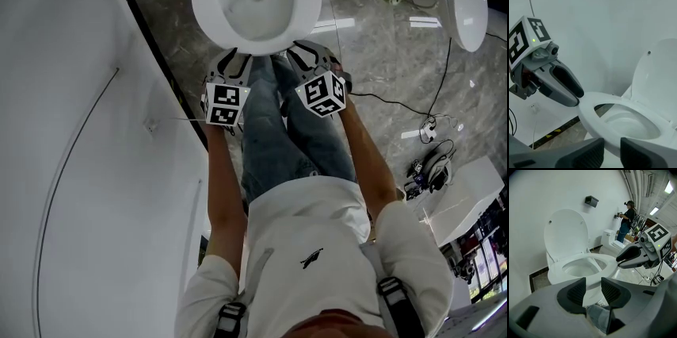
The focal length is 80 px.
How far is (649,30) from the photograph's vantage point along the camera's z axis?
0.514 metres

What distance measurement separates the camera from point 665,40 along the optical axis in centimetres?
27.2

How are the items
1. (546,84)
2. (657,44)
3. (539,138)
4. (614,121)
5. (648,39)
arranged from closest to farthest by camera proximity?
(546,84) < (657,44) < (614,121) < (648,39) < (539,138)

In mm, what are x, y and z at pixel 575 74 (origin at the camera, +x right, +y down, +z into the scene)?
(-165, -87, 763)

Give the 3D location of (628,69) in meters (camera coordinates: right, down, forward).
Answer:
(0.368, -0.160, 0.800)

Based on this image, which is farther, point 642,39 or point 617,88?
point 617,88

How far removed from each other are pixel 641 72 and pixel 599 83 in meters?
0.594

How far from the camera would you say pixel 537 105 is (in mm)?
626

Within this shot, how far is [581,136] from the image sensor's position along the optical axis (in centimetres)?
71.1

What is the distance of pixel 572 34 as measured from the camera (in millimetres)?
630

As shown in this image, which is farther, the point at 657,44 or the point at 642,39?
the point at 642,39

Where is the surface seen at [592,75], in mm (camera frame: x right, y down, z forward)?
(-9, -89, 877)

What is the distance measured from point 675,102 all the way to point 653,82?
0.505 feet

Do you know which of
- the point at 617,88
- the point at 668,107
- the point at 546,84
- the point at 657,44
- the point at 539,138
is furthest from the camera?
the point at 617,88

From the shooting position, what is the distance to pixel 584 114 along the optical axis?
0.490 ft

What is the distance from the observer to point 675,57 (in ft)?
0.798

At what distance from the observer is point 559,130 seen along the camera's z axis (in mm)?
754

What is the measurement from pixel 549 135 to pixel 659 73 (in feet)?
3.472

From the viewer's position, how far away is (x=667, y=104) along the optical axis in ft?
0.924

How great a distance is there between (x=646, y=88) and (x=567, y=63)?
0.635m

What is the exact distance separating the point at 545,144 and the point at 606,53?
3.879 feet

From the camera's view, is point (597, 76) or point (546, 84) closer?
point (546, 84)

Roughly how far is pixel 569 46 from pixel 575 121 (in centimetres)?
74.4
